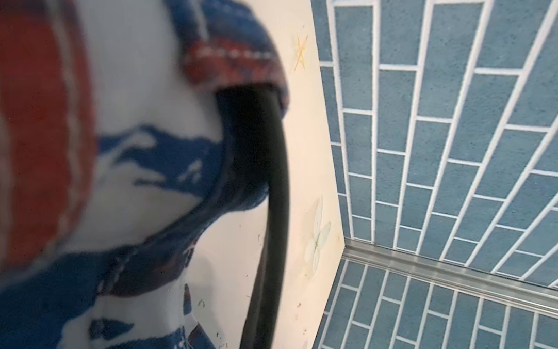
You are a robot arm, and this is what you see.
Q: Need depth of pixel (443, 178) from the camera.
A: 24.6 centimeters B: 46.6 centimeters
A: B
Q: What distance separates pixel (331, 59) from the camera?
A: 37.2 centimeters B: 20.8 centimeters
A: A
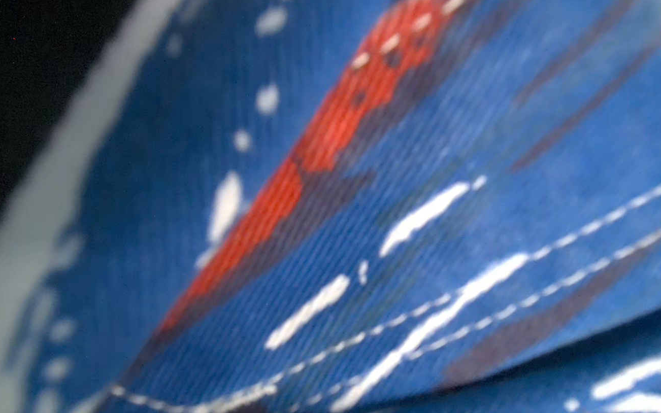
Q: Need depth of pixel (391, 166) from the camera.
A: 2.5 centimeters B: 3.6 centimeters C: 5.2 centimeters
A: C
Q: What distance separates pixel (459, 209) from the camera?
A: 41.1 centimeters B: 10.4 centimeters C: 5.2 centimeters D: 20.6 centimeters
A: C
